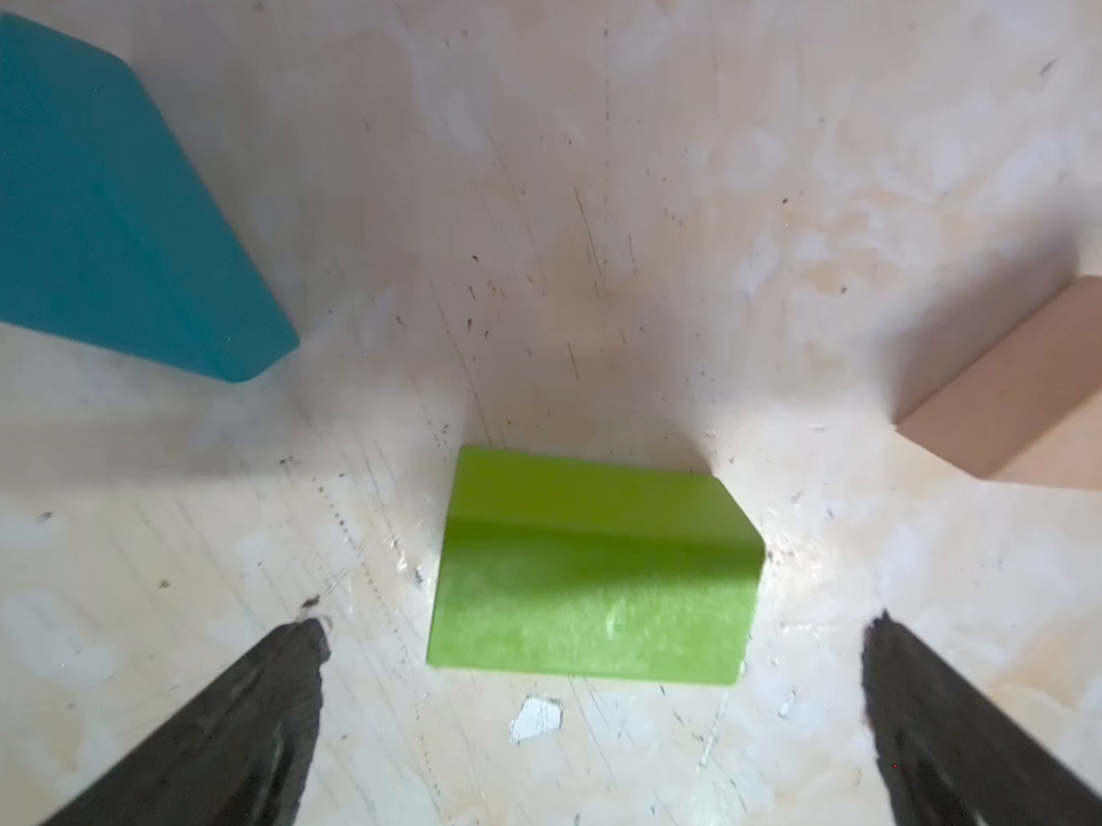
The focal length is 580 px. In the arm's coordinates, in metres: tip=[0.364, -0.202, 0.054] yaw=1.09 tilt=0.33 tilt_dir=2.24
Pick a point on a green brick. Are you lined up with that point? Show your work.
Green brick: pixel (600, 571)
Where the gripper would land: (569, 605)
Gap right in the picture ≈ 0.006 m
Gap up in the picture ≈ 0.005 m
Picture right, in the arm's axes = (cos(yaw), sin(yaw)) = (cos(1.09), sin(1.09)) = (0.462, 0.887)
Picture up, in the arm's axes = (-sin(yaw), cos(yaw)) = (-0.887, 0.462)
Move = gap right * picture right + gap up * picture up = 0.006 * (0.462, 0.887) + 0.005 * (-0.887, 0.462) = (-0.002, 0.008) m
New position = tip + move = (0.364, -0.202) + (-0.002, 0.008) = (0.362, -0.194) m
Distance to move = sqrt((-0.002)^2 + 0.008^2) = 0.008 m
Lined up (within 0.02 m)? 0.008 < 0.02, so yes
